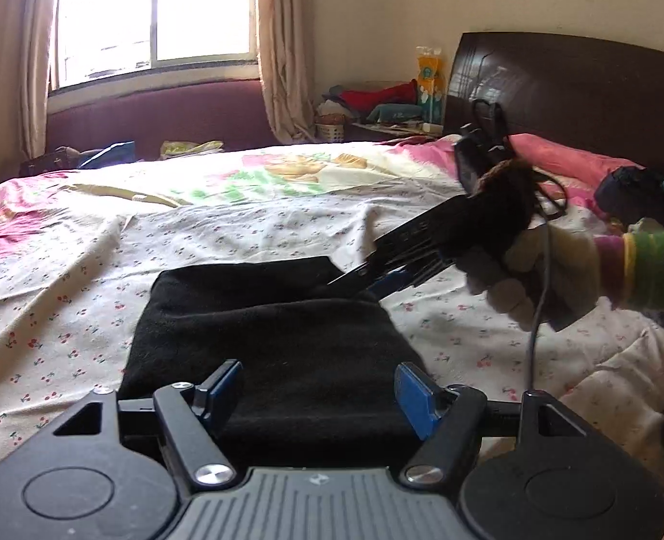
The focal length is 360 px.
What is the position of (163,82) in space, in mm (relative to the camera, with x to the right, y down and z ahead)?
(-1009, -1158, 1805)

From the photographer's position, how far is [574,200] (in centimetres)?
69.6

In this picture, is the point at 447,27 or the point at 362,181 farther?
the point at 447,27

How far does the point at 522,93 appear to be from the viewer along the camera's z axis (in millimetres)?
1162

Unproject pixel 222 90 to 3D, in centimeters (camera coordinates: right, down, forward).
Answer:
(-63.9, -107.5, 188.4)

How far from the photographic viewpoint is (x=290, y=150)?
1.154m

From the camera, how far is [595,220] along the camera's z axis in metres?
0.621

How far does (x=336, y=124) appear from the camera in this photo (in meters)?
2.089

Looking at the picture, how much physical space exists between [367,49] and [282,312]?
242.8 cm

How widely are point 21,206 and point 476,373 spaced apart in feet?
3.471

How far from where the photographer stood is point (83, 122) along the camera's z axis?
156.8cm

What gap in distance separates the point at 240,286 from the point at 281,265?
0.043 metres

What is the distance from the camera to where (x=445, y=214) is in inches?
9.88

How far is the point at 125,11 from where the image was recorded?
62.53 inches

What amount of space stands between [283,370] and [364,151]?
38.95 inches

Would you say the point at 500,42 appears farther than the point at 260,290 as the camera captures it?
Yes

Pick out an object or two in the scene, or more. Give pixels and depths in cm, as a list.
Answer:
- black pants [267,330]: 22.5 cm

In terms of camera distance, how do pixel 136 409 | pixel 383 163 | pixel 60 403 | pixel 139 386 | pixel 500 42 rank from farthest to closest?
1. pixel 500 42
2. pixel 383 163
3. pixel 60 403
4. pixel 139 386
5. pixel 136 409
